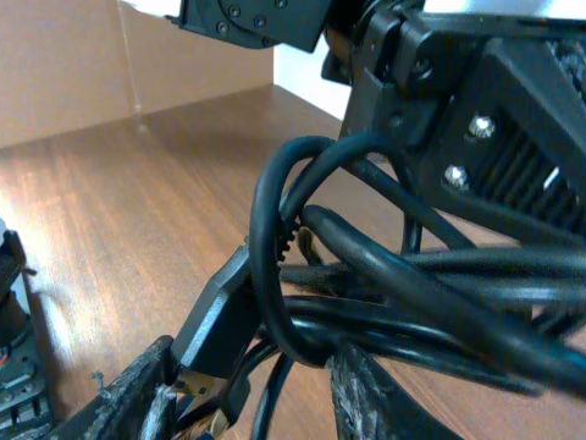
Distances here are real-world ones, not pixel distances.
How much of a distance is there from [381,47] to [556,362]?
0.11 meters

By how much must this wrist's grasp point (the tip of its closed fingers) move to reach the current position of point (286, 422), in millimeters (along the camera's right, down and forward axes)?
(1, 178, 322)

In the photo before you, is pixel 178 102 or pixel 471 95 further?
pixel 178 102

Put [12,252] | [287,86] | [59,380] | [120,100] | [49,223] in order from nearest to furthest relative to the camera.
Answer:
[12,252], [59,380], [49,223], [120,100], [287,86]

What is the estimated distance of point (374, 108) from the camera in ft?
0.50

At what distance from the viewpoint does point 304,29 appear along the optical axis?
0.20 meters

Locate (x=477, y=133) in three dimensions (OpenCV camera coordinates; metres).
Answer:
(0.064, -0.030, 0.143)

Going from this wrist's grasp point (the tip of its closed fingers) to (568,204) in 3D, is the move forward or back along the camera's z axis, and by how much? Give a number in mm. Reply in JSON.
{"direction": "forward", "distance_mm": 32}

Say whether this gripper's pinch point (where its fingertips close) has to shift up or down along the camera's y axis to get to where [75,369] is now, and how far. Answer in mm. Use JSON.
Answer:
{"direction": "down", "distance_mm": 141}

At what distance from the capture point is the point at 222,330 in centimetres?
9.9

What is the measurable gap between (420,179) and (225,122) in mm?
846

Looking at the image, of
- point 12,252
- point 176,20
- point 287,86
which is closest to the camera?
point 176,20

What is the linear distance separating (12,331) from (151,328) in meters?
0.15

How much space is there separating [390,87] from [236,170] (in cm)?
66.3

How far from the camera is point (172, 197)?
708 mm

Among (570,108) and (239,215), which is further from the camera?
(239,215)

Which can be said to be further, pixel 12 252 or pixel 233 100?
pixel 233 100

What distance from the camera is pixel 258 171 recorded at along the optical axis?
0.79 m

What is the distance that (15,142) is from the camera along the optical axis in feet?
2.70

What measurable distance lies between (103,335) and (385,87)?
1.547ft

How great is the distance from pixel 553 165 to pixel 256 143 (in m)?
0.79

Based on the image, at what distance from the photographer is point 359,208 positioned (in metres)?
0.72

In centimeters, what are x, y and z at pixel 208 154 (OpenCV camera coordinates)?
(-18.2, -13.9, 83.2)

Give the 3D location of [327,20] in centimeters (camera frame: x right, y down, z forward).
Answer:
(1.8, -10.6, 21.2)

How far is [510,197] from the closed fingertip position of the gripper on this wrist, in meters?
0.10

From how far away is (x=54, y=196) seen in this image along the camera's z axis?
69.0 cm

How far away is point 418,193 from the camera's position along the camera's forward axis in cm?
16.8
